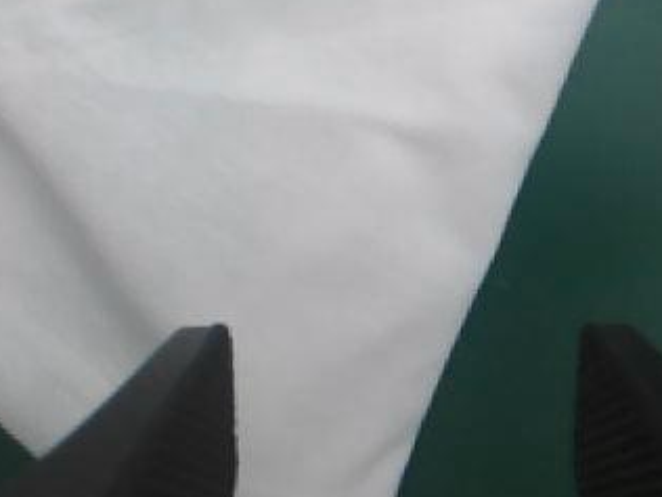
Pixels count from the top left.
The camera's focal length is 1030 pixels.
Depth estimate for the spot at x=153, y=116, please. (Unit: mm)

Around 200 mm.

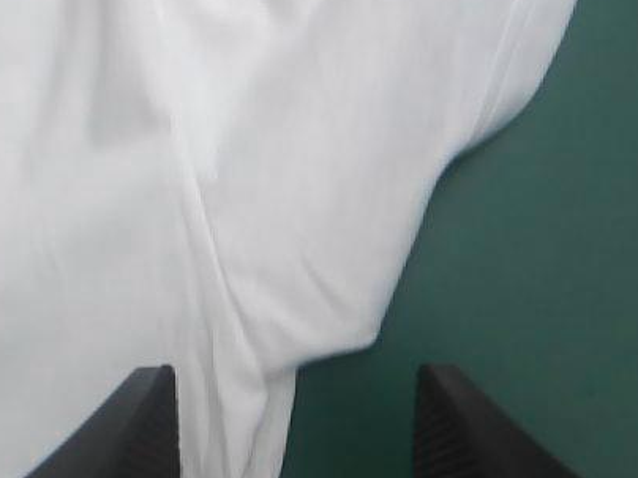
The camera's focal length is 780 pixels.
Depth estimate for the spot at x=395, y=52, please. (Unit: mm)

Around 232 mm.

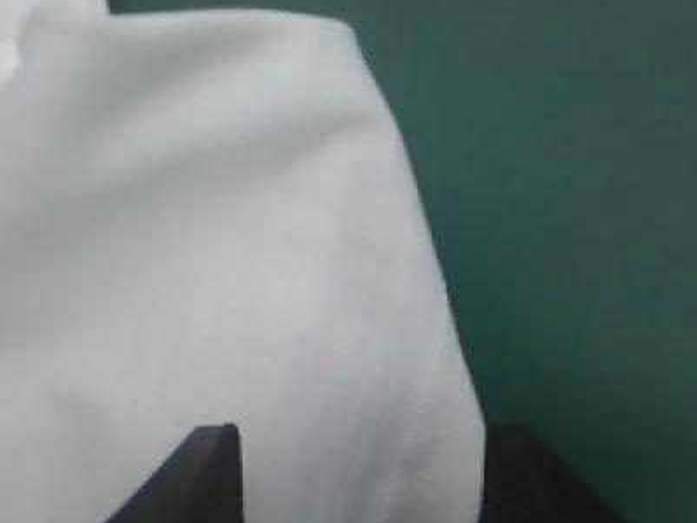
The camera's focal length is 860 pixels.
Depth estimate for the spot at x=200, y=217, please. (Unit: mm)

Around 160 mm.

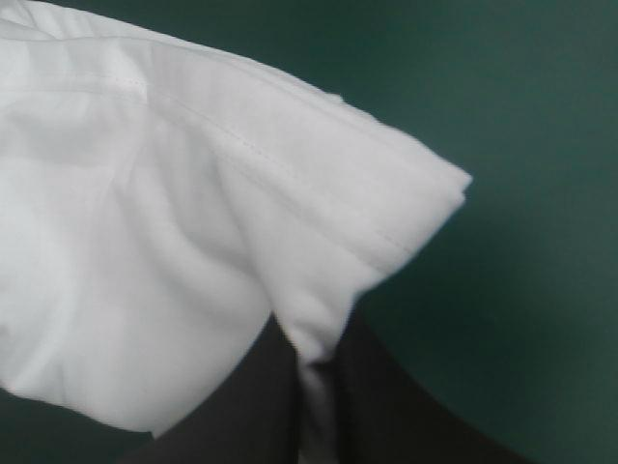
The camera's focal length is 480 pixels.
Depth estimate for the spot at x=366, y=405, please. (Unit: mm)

Around 74 mm.

